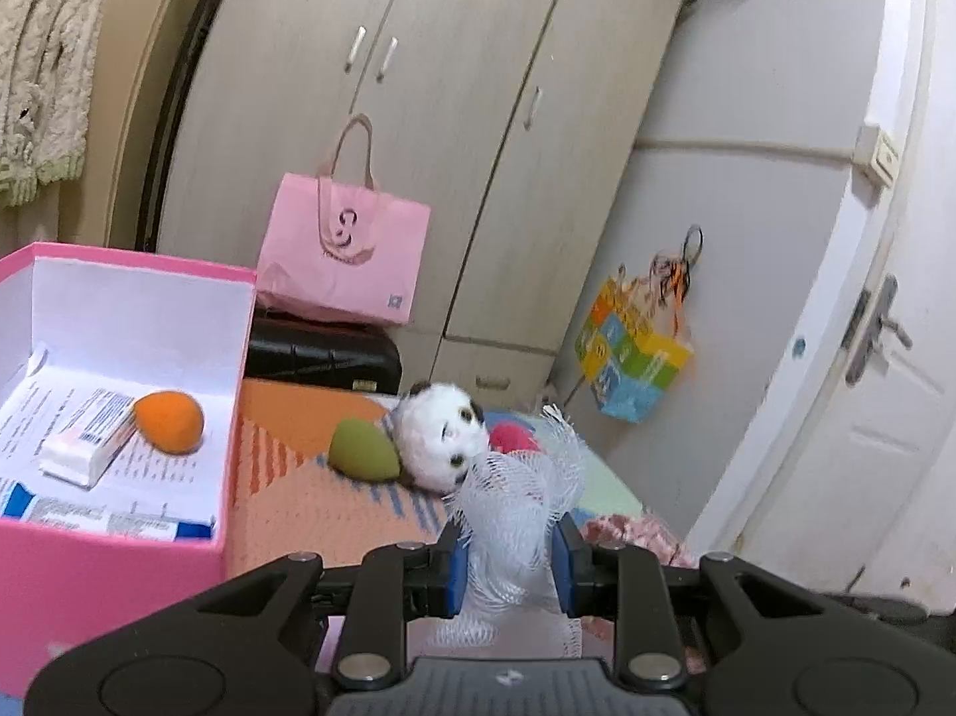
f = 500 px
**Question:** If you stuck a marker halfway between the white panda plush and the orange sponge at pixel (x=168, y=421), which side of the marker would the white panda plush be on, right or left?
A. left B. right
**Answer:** B

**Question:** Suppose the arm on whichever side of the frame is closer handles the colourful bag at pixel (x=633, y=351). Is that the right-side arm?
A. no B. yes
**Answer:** B

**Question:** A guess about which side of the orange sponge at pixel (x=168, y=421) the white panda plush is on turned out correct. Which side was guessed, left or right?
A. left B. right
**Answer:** B

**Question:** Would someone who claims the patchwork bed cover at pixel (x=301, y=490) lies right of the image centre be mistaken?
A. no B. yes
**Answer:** B

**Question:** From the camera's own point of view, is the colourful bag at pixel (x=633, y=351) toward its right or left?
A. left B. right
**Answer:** B

